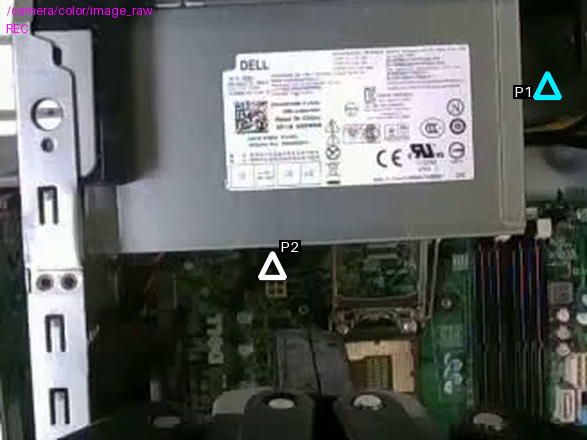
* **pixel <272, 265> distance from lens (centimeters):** 36.9
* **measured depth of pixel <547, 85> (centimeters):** 37.8
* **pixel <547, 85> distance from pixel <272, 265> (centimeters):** 17.5
